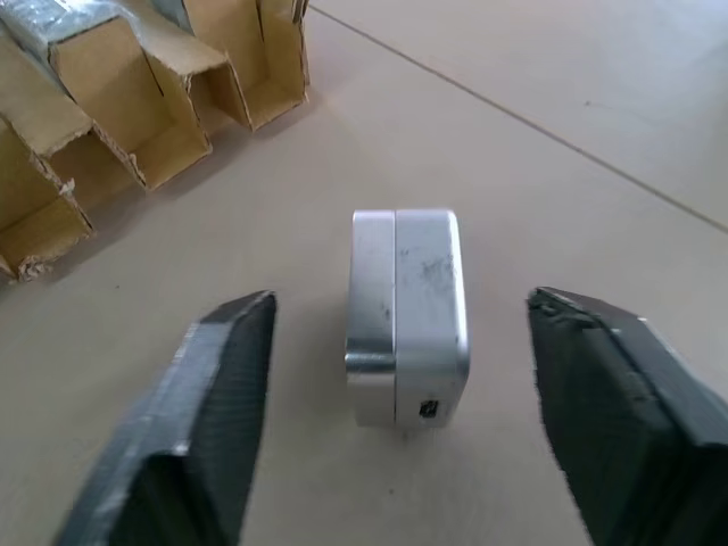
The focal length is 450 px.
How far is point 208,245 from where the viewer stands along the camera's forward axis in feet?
0.472

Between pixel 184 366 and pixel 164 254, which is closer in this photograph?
pixel 184 366

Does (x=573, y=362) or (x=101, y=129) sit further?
(x=101, y=129)

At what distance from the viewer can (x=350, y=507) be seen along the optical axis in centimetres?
9.7

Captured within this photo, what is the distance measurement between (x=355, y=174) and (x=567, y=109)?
88mm

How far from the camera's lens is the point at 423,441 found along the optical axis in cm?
10.4

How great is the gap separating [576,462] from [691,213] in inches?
4.26

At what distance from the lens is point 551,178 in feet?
0.500

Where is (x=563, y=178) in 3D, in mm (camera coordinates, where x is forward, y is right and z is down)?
(152, 70, -32)

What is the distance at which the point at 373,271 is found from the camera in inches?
4.00

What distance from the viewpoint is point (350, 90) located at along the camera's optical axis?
185mm

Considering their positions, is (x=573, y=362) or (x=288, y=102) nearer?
(x=573, y=362)

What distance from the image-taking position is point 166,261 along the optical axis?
5.57 inches

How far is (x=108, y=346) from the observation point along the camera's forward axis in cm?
12.6

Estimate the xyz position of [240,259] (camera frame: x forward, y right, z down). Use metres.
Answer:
(0.139, -0.036, -0.004)

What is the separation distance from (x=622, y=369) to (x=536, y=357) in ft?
0.111

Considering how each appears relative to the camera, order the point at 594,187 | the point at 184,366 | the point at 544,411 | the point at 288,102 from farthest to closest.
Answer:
1. the point at 288,102
2. the point at 594,187
3. the point at 544,411
4. the point at 184,366

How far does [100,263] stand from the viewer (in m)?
0.143

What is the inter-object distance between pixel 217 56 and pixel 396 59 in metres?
0.081

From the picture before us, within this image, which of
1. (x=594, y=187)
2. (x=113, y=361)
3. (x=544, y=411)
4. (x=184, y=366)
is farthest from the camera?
(x=594, y=187)

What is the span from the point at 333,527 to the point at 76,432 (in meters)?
0.070

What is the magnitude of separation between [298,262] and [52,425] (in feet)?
0.254

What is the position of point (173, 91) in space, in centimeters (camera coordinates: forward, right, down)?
(15.1, -6.3, -6.1)
